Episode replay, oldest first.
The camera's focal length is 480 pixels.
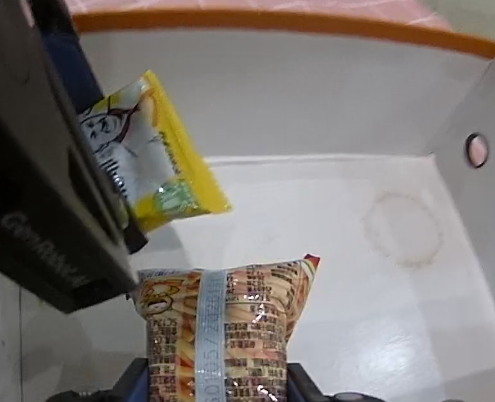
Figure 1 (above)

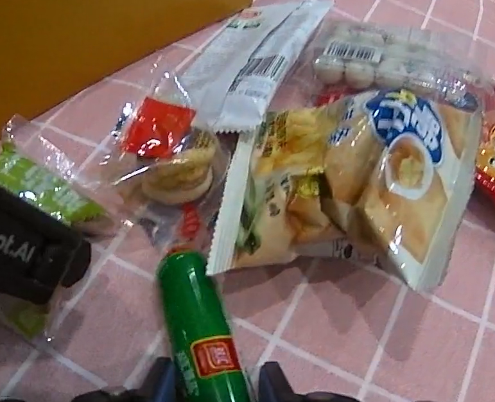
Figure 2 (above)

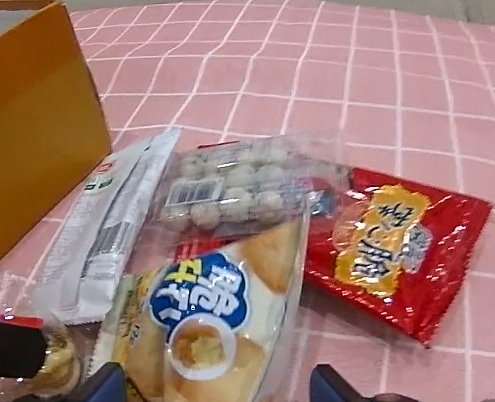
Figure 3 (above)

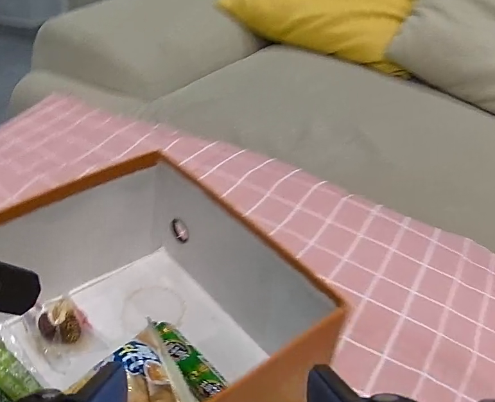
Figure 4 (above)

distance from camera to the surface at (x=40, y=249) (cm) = 36.1
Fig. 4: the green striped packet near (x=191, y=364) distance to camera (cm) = 30.3
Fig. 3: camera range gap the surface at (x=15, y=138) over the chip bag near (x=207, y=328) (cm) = 11.0
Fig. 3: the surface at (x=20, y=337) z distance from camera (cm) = 13.2
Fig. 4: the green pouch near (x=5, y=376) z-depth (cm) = 28.1
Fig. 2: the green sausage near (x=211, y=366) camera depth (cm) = 13.9
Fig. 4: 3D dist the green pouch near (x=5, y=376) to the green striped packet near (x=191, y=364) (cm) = 13.0
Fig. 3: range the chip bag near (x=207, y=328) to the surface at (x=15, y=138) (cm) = 17.8
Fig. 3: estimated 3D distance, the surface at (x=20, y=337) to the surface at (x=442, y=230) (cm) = 18.2
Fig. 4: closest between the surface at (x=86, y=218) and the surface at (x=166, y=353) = surface at (x=166, y=353)
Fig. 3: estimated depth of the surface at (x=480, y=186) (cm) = 26.5
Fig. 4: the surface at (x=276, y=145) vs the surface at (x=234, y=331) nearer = surface at (x=234, y=331)
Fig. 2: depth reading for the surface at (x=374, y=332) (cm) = 17.6
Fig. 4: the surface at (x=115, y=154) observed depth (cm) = 59.1
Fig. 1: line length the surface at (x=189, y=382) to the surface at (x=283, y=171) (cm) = 20.4
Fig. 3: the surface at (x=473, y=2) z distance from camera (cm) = 51.1
